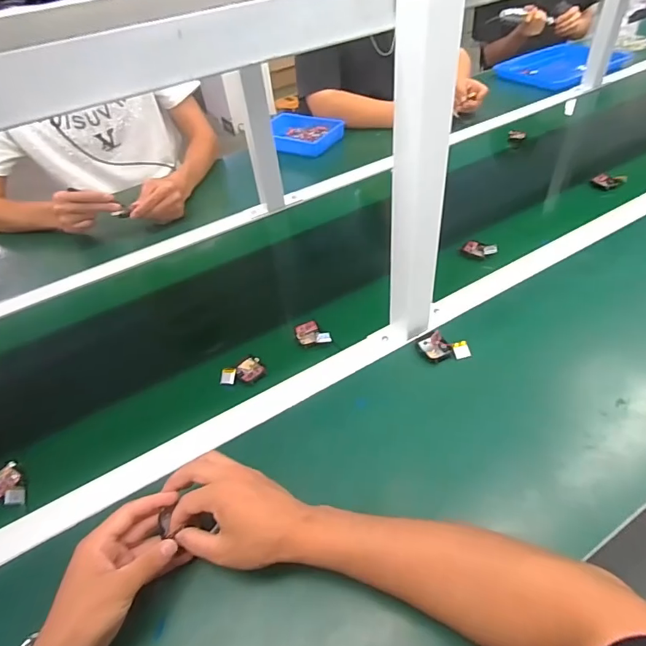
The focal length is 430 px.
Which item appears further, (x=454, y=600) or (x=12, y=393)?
(x=12, y=393)

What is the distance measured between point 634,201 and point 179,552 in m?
0.884

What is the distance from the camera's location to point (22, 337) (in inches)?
52.39

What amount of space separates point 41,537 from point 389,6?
1.989ft

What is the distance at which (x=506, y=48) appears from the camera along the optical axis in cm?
153.2

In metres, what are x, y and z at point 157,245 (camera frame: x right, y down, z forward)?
(-0.325, -0.152, 0.843)

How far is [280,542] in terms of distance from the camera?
1.191 ft

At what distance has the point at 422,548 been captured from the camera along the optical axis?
36.1 centimetres

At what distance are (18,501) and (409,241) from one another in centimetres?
52.3

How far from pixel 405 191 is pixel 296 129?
0.755 metres

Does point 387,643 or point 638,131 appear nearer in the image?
point 387,643

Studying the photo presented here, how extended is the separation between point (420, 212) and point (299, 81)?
2.846ft

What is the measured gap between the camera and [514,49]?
5.022 ft

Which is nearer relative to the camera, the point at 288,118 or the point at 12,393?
the point at 288,118

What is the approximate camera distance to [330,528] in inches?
14.66

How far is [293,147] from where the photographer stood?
1.015m

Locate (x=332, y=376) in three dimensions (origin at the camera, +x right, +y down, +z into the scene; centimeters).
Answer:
(1.2, 7.0, 56.1)

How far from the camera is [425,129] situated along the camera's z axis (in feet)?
1.292

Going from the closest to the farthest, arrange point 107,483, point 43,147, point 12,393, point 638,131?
point 107,483 < point 43,147 < point 12,393 < point 638,131

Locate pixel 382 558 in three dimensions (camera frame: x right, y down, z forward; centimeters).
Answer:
(5.0, 19.6, 35.8)

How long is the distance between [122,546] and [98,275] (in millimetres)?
560

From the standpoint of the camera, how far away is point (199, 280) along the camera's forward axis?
44.51 inches

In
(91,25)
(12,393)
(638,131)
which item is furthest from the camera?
(638,131)
